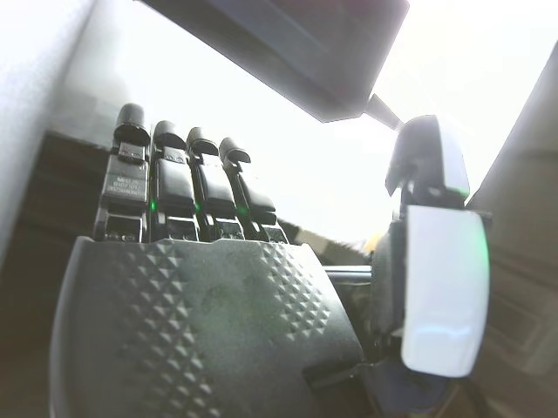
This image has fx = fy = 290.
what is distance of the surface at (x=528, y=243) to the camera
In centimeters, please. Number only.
152.0

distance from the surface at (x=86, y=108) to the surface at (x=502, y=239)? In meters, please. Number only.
1.941

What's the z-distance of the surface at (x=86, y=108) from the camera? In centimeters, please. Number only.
40.7

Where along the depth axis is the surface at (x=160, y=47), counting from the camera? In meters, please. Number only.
0.410

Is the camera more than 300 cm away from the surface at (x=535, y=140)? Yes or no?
No.

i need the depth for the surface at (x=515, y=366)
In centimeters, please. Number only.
154.9

